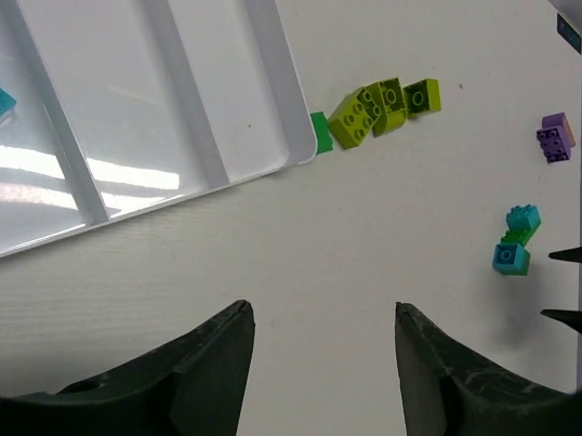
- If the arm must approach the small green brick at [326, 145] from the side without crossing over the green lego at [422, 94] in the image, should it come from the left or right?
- left
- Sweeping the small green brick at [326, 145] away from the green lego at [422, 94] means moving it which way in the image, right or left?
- left
